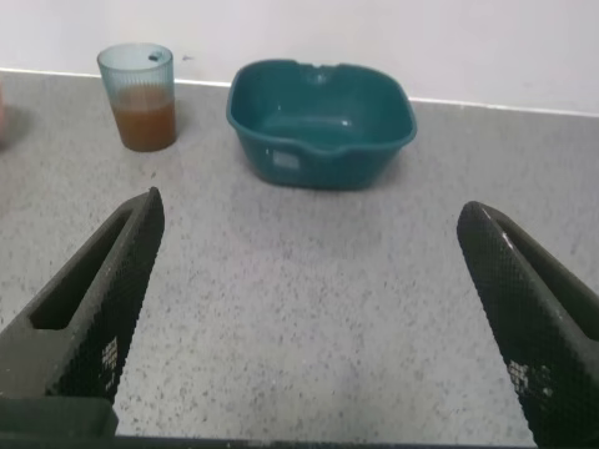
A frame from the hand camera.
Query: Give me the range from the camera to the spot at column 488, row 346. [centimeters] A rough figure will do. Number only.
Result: 34
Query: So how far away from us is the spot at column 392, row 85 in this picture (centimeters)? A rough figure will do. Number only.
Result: 52
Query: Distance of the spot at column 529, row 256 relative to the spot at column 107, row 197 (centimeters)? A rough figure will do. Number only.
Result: 43
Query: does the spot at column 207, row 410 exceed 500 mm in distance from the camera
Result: no
